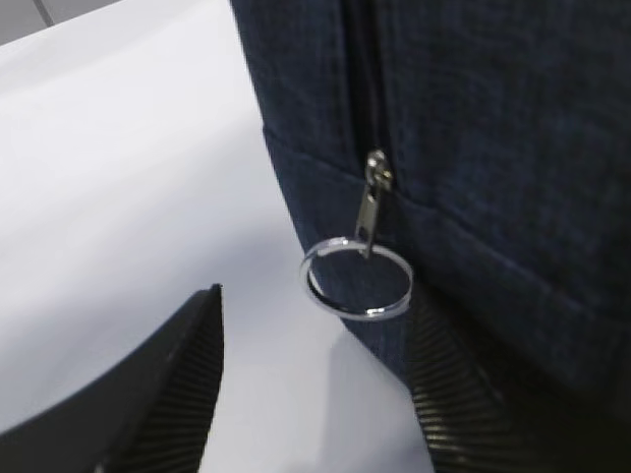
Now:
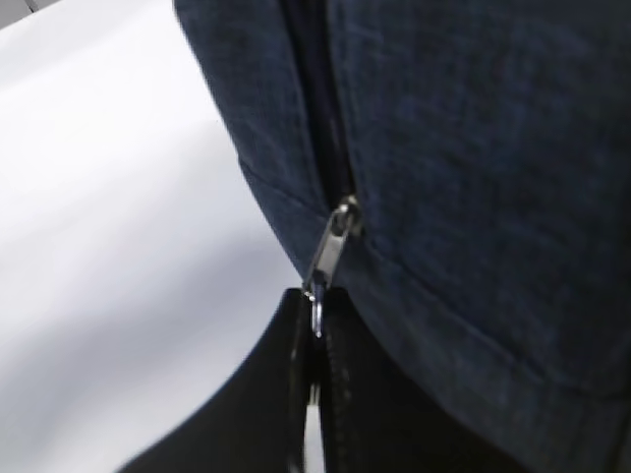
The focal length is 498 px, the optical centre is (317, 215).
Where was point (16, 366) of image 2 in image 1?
[8, 345]
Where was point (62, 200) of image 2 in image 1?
[68, 191]
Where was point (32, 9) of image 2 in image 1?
[47, 24]
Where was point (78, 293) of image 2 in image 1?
[78, 277]
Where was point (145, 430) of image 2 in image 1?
hidden
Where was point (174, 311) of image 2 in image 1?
[176, 298]
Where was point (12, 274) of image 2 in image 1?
[11, 257]
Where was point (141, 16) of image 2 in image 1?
[158, 32]
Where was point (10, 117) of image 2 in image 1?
[20, 114]
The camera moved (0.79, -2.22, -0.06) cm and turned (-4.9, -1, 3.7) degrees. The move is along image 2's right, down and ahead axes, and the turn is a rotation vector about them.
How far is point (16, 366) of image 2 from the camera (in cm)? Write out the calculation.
Same point in image 1: (8, 345)
Lens distortion: small
Without the rotation = (8, 345) rotated by (4.9, 1, -3.7) degrees = (33, 318)
Shift in y = 318 - 366 = -48 px
Pixels from centre = 318 - 215 = 103 px
Depth = (focal length · move down - pixels from centre · move ahead) / shift = (498 · (-2.22) - 103 · (-0.06)) / (-48) = (-1105.56 - (-6.18)) / (-48) = -1099.38 / (-48) = 22.9 cm
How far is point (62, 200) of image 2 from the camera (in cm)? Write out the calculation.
Same point in image 1: (68, 191)
Lens distortion: small
Without the rotation = (68, 191) rotated by (4.9, 1, -3.7) degrees = (75, 164)
Shift in y = 164 - 200 = -36 px
Pixels from centre = 164 - 215 = -51 px
Depth = (focal length · move down - pixels from centre · move ahead) / shift = (498 · (-2.22) - (-51) · (-0.06)) / (-36) = (-1105.56 - 3.06) / (-36) = -1108.62 / (-36) = 30.8 cm
